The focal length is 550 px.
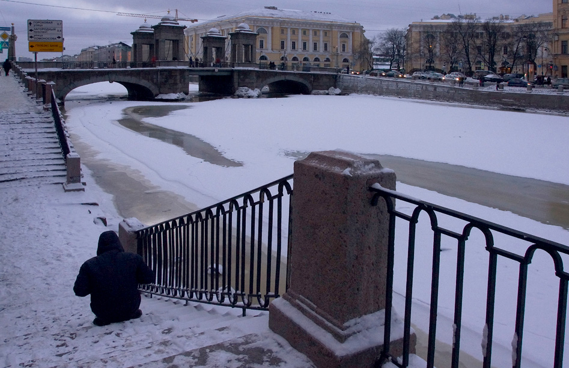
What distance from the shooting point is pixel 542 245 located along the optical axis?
2437mm

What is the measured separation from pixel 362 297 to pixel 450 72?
71661mm

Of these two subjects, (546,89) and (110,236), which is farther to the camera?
(546,89)

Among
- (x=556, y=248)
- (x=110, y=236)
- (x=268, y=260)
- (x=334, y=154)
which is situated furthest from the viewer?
(x=110, y=236)

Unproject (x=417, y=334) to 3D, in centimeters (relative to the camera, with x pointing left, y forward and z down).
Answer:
(-183, 760, 207)

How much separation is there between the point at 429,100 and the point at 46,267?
138 ft

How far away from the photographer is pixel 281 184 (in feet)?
13.5

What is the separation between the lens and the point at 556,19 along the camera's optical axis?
437 centimetres

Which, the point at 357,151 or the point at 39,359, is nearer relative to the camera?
the point at 39,359

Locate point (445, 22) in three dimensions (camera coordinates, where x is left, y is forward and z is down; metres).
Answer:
(-23.28, 78.77, -23.32)

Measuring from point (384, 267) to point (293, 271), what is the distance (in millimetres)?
709

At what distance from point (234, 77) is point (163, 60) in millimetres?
7497

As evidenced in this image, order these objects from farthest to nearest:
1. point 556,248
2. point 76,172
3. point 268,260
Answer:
point 76,172
point 268,260
point 556,248

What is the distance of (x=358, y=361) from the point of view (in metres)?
3.32

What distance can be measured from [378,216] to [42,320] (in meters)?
4.44

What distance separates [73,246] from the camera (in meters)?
9.83

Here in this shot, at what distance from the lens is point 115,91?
68.7 metres

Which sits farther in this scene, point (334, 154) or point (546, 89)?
point (546, 89)

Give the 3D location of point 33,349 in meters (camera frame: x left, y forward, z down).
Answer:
(2.07, 4.56, 1.36)

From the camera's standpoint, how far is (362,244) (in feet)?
10.8

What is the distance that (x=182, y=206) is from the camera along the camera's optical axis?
14.8 meters

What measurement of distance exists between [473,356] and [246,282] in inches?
171

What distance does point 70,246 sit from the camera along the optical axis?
981 cm
